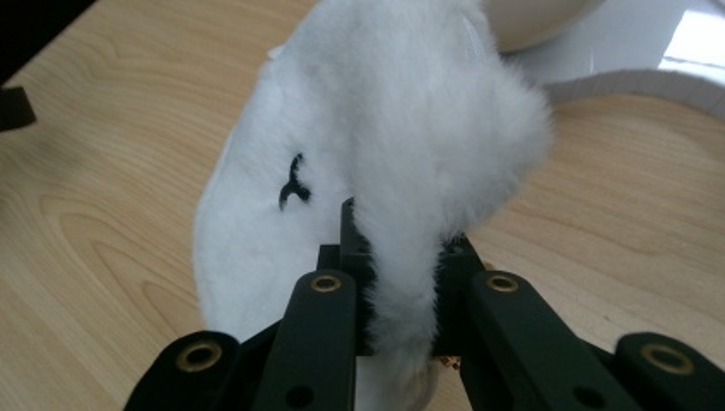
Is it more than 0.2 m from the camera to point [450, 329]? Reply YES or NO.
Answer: NO
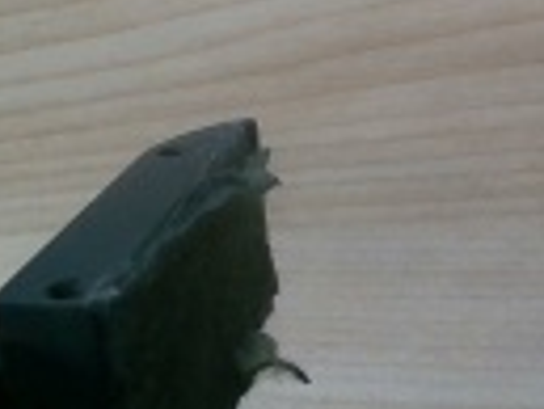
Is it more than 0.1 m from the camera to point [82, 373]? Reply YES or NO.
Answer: NO
